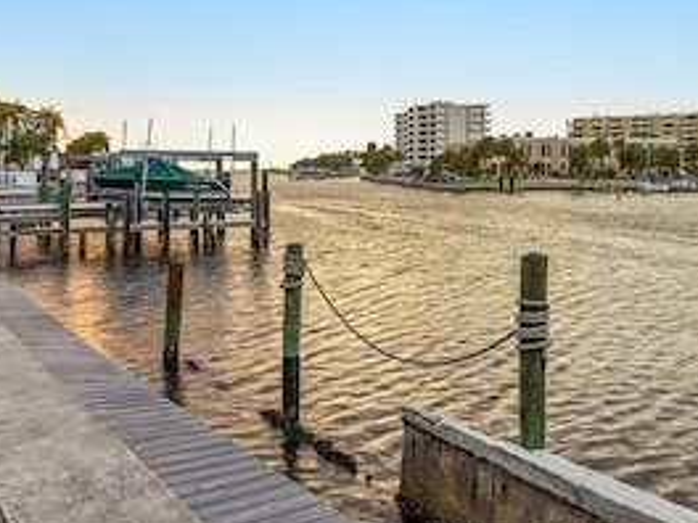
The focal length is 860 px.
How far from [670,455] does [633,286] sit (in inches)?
585

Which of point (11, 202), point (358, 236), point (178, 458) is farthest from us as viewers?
point (358, 236)

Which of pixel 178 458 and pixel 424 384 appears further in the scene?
pixel 424 384

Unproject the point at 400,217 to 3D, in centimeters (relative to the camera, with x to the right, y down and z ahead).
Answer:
(381, -314, 6046)

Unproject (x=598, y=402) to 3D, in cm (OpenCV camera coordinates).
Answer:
(341, 190, 1151)

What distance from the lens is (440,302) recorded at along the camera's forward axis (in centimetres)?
2085

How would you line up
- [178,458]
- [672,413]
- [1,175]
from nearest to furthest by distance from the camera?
[178,458] → [672,413] → [1,175]

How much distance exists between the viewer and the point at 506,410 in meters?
11.2

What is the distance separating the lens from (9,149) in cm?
7079

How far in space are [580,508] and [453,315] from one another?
1322 centimetres

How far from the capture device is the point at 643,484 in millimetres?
8663

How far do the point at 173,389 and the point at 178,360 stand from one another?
1408 millimetres

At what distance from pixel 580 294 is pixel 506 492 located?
1634 centimetres

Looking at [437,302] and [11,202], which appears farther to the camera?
[11,202]

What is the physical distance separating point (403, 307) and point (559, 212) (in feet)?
168

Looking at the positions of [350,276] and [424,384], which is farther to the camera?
[350,276]

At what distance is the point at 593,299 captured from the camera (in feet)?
69.2

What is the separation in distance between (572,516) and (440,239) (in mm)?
35662

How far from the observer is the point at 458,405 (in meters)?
11.5

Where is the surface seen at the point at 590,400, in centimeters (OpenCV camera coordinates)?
(334, 189, 1166)

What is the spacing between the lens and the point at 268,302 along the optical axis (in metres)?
20.2

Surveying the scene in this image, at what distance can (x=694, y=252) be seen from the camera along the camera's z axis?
33.5 meters

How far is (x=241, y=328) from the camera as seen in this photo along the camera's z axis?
17.0 metres
